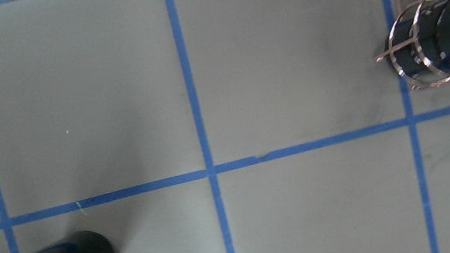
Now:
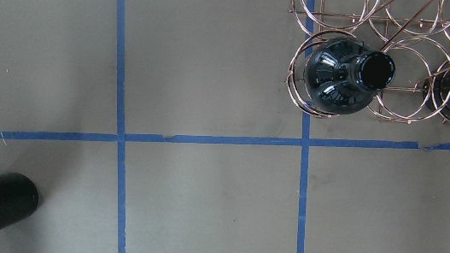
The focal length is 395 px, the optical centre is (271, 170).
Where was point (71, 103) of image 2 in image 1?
[145, 148]
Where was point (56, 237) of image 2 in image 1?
out of view
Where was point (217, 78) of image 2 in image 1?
[299, 76]
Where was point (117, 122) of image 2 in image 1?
[202, 155]
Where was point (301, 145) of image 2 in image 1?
[407, 125]
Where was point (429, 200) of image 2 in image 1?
out of view
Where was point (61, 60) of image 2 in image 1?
[123, 103]
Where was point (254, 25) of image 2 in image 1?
[325, 7]
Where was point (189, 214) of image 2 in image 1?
[304, 234]
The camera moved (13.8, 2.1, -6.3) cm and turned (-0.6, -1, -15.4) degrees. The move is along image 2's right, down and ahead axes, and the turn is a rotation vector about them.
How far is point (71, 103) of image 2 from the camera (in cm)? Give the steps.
Same point in image 1: (145, 148)
Lens distortion: small
Corrected for the turn = (145, 148) rotated by (0.6, 1, 15.4) degrees = (163, 112)
Disparity in x = 163 - 71 = 92 px
Pixels from centre = 163 - 271 = -108 px
Depth = (focal length × move right - pixels from centre × move ahead) / disparity = (395 × 13.8 - (-108) × (-6.3)) / 92 = (5451 - 680.4) / 92 = 4770.6 / 92 = 51.9 cm
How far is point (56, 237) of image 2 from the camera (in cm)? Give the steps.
Same point in image 1: out of view, so can't triangulate
Depth by eye ≈ 53.6 cm
